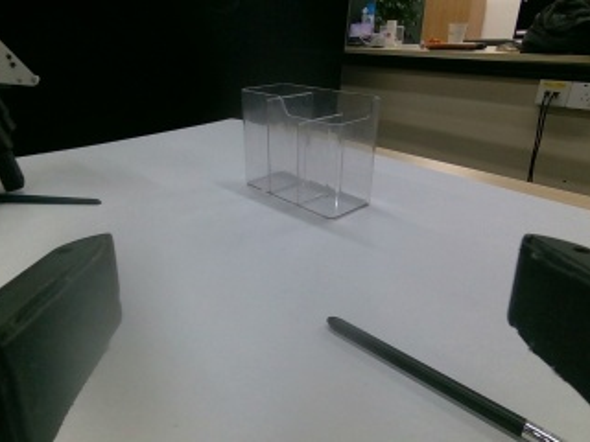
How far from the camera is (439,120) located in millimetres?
1515

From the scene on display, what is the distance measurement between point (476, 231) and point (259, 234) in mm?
179

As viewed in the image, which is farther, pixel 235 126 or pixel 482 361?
pixel 235 126

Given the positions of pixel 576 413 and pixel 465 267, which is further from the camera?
pixel 465 267

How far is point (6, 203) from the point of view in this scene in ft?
1.27

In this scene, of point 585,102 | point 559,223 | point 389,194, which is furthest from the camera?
point 585,102

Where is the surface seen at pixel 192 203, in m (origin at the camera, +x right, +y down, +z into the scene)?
(-0.100, -0.017, 0.387)

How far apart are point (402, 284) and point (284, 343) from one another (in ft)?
0.31

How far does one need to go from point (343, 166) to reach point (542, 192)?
279 mm

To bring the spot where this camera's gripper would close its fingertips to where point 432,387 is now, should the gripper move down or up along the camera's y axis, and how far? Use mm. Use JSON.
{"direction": "down", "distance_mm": 72}

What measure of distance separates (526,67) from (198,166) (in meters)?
1.25

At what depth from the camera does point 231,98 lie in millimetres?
1133

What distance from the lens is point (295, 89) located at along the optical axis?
1.350 feet

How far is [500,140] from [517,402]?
141.3 centimetres

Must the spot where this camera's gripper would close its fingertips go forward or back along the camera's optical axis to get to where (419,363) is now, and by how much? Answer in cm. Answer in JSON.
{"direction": "forward", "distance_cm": 8.7}

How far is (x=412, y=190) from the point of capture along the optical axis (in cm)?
41.7

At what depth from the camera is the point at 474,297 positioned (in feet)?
0.84

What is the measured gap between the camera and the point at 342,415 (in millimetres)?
178

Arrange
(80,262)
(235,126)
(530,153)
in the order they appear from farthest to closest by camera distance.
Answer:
(530,153) → (235,126) → (80,262)

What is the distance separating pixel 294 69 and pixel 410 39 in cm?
95.2

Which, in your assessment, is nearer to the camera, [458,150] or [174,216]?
[174,216]

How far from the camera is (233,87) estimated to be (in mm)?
1130

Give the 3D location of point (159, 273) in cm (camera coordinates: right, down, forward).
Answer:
(-9.5, 3.7, 27.8)

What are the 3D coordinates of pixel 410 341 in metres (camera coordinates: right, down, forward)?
(0.062, 0.066, 0.220)

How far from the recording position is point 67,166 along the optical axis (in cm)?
49.1

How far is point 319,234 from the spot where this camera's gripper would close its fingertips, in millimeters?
218

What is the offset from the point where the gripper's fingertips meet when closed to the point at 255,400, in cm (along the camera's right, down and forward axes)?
(-2.2, 7.7, 7.2)
